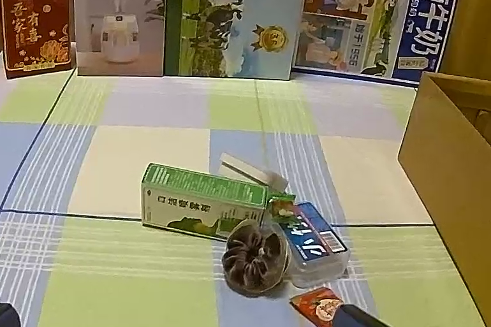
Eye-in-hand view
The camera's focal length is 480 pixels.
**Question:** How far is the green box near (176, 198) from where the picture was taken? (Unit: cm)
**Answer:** About 44 cm from the camera.

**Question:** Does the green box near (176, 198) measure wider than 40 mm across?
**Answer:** yes

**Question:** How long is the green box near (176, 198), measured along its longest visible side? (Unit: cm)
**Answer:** I'd guess 11 cm.

